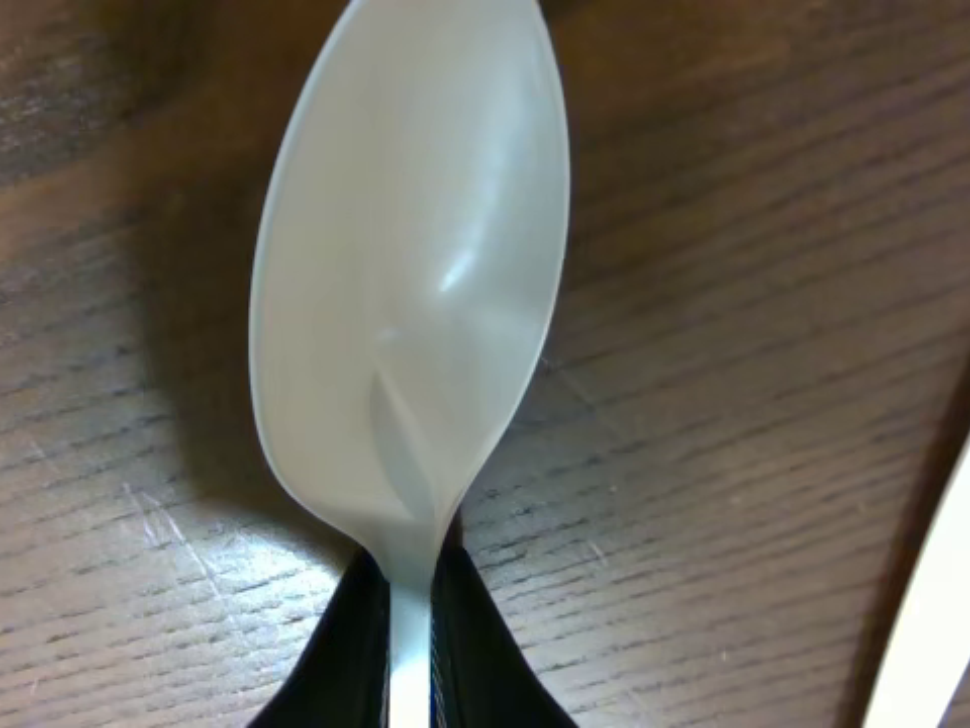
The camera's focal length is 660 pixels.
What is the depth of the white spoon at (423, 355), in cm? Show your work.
True span ≈ 3.5 cm
Opposite edges: (252, 321), (529, 377)
Apparent span = √((529 - 252)² + (377 - 321)²) = 283 px
Distance from the camera = focal length · true span / apparent span = 660 · 3.5 / 283 = 8.2 cm
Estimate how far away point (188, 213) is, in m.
0.076
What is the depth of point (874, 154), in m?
0.075
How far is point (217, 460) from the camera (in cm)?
8.9
